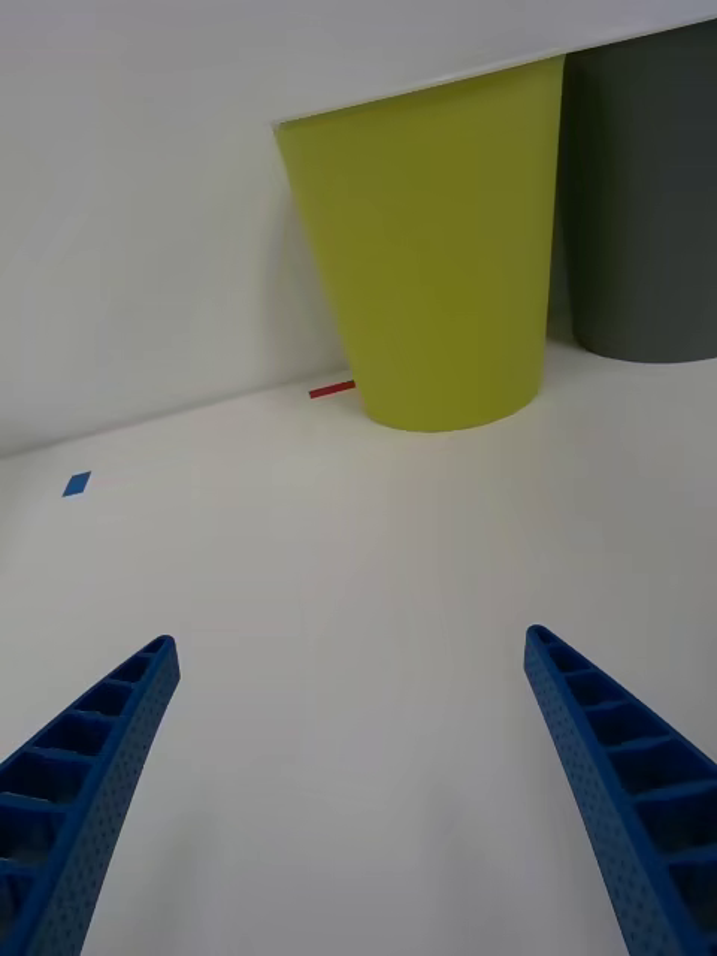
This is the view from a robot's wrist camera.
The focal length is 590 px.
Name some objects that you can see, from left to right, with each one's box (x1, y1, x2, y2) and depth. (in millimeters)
1. yellow-green bin: [276, 58, 563, 432], 364 mm
2. dark gray bin: [559, 21, 717, 363], 413 mm

